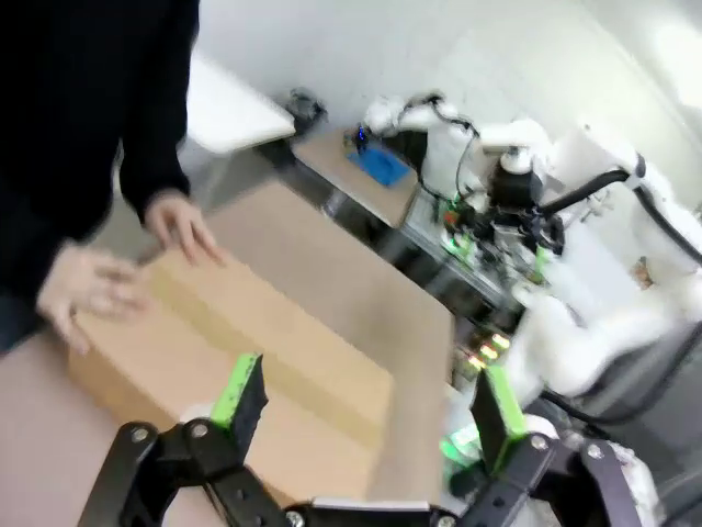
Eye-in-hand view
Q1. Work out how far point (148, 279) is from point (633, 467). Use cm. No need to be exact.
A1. 148 cm

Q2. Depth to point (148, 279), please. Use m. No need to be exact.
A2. 0.43 m

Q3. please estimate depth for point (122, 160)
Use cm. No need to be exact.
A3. 54 cm

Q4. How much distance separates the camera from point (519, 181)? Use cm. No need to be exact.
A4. 49 cm

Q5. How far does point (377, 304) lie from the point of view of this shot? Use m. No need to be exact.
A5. 0.87 m

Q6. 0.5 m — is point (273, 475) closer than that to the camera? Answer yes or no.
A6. Yes

